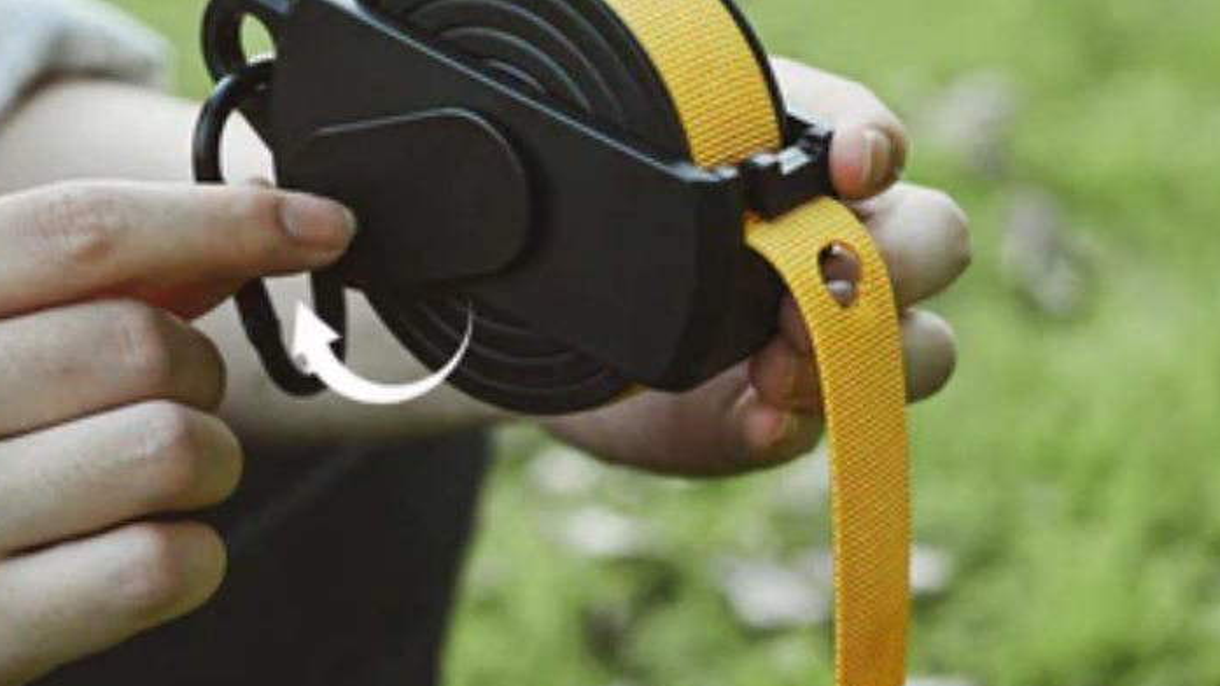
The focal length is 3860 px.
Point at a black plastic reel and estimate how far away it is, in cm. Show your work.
Position in the image: (503, 174)
Edge pixels: (212, 4), (769, 333)
Span in pixels = sqrt((769 - 212)^2 + (333 - 4)^2) = 647 px
Physical span: about 10.4 cm
Depth = focal length * physical span / span in pixels = 3860 * 10.4 / 647 = 62.0 cm
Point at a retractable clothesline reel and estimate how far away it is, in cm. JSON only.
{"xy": [590, 289], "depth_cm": 62.1}
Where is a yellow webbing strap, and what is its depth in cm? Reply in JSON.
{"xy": [855, 441], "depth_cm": 62.0}
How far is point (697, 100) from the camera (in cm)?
60.6
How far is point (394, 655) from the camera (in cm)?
85.9
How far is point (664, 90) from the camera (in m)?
0.60
